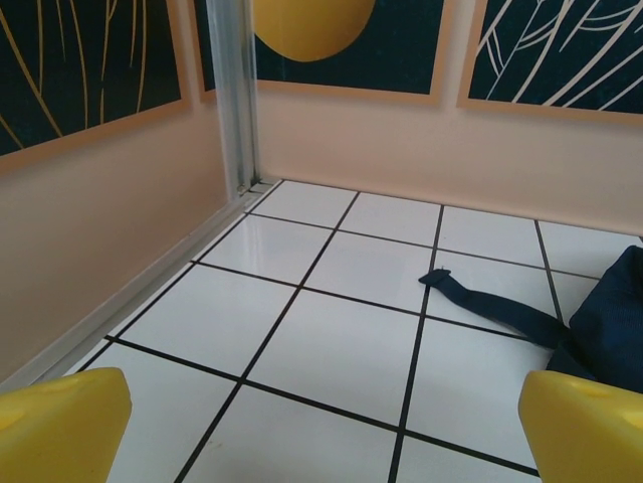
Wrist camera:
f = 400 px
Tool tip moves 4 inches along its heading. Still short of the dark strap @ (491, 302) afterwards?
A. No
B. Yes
B
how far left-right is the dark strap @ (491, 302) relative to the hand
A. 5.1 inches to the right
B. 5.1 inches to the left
A
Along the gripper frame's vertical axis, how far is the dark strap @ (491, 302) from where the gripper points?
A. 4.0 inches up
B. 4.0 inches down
B
